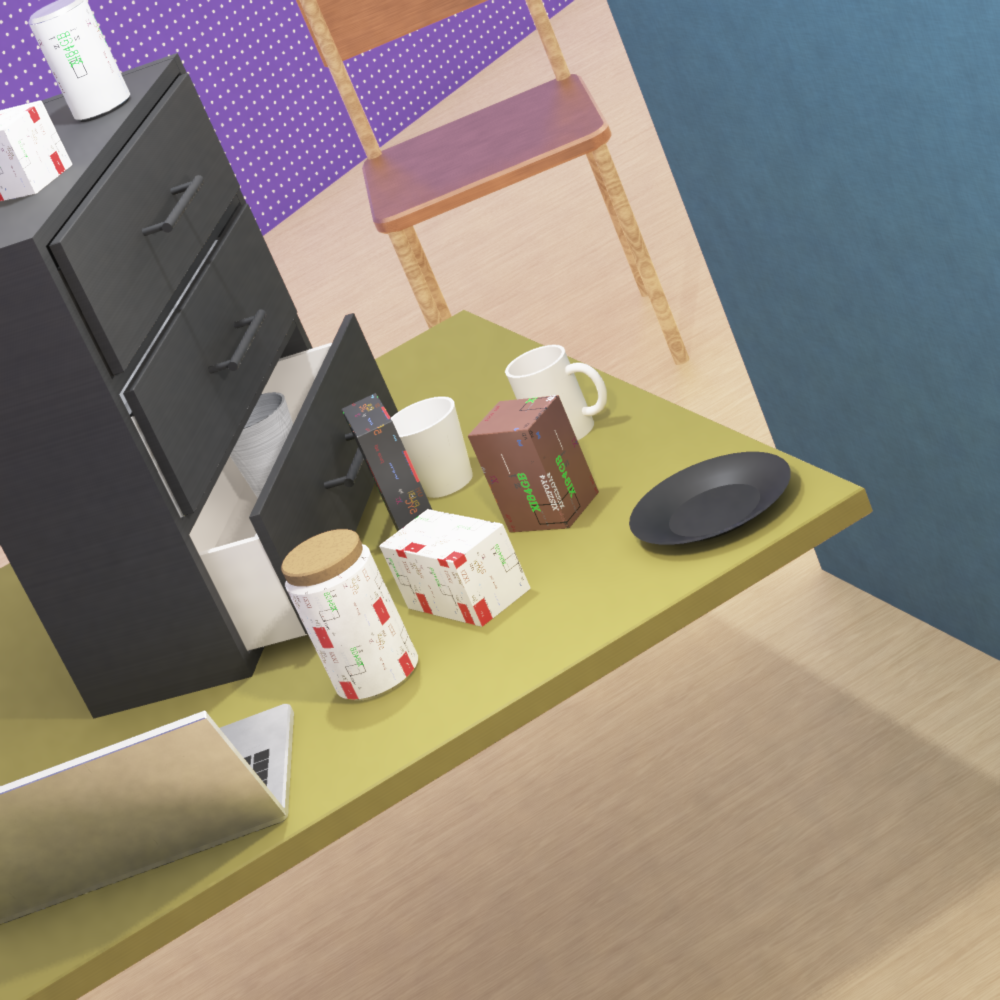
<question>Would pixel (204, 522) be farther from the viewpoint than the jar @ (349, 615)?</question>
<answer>yes</answer>
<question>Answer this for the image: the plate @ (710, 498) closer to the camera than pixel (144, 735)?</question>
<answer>no</answer>
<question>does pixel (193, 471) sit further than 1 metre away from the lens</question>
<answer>yes</answer>
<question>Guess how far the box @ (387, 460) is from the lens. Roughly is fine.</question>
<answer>~2.6 metres</answer>
